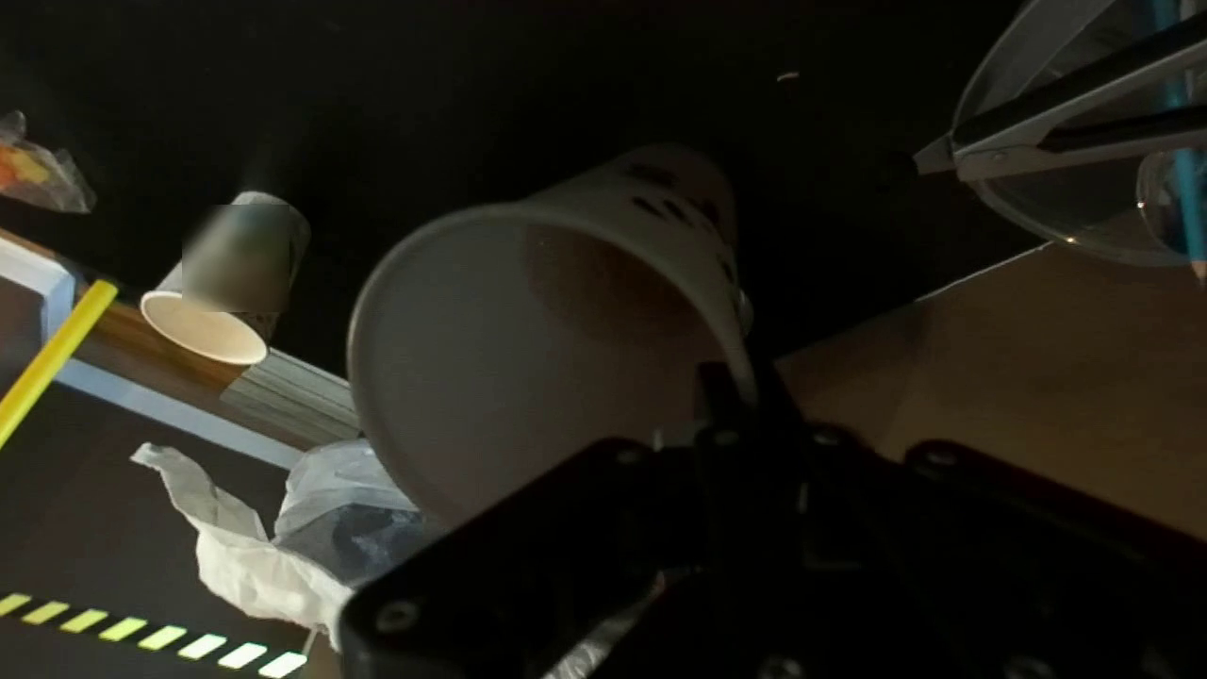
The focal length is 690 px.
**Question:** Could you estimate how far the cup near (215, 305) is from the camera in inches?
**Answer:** About 18.6 inches

